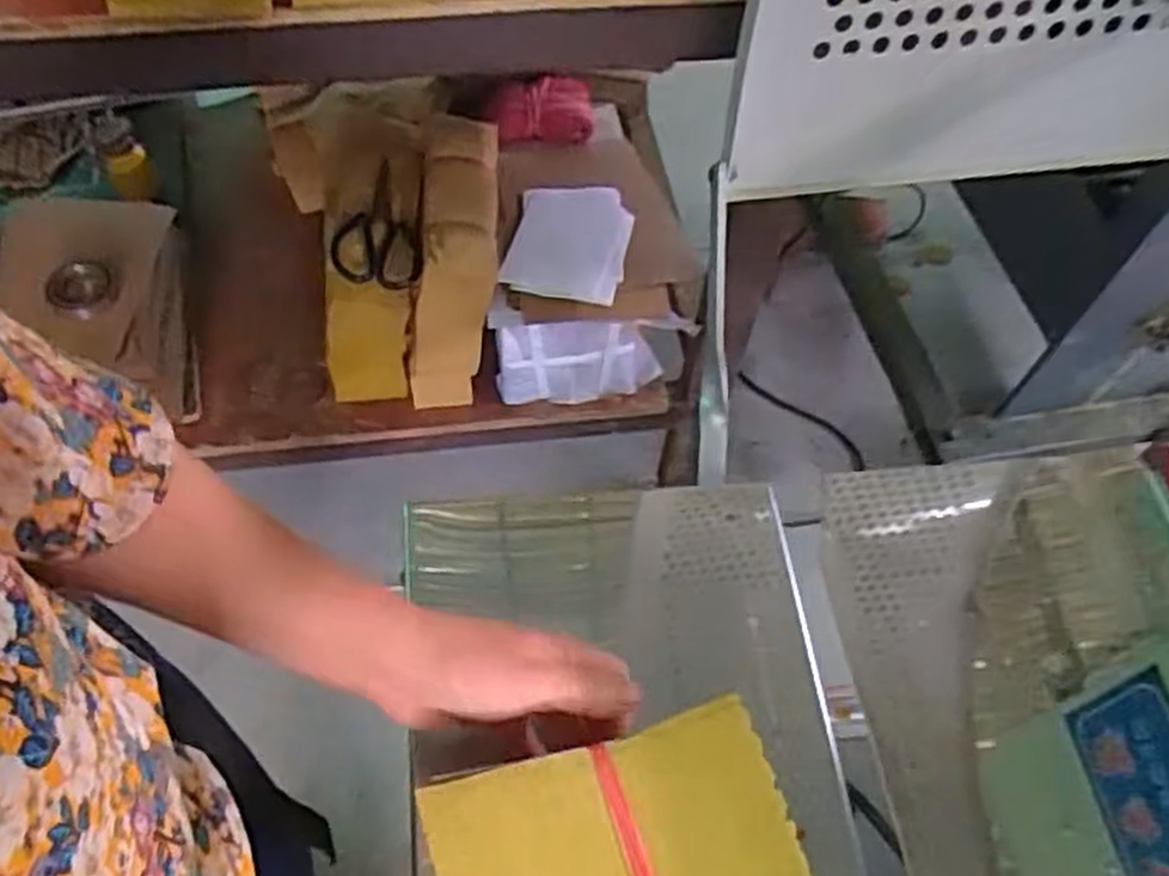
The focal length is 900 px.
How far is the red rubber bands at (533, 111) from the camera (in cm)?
111.5
